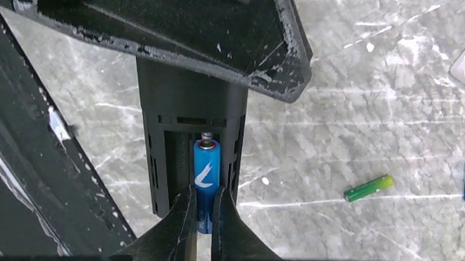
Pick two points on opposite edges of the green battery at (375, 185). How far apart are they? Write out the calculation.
Actual span ≈ 4.5 cm
Edge pixels: (346, 198), (392, 179)
Span in the image = sqrt((392 - 346)^2 + (198 - 179)^2) = 50 px
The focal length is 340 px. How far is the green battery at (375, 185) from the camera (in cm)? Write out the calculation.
Depth = focal length * actual span / span in the image = 340 * 4.5 / 50 = 30.6 cm
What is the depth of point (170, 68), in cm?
11.6
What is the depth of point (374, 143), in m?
0.31
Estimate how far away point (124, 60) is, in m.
0.27
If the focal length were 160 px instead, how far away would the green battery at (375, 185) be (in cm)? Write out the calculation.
Depth = focal length * actual span / span in the image = 160 * 4.5 / 50 = 14.4 cm
